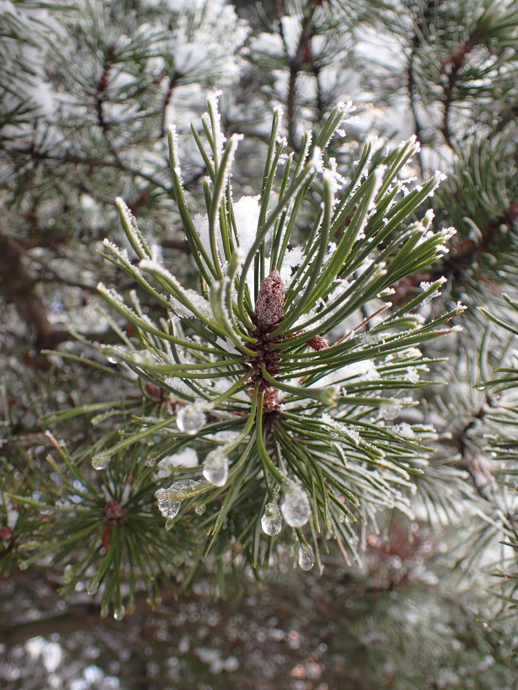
Of the frosted pine sprig seen at (285, 345) and the spot at pixel (235, 417), the one sitting further away is the spot at pixel (235, 417).
In the real scene, the frosted pine sprig seen at (285, 345) and the ice droplet seen at (296, 506) are separated by 0.04 meters, point to point.
By my estimate, the ice droplet seen at (296, 506) is 0.09 meters from the camera.
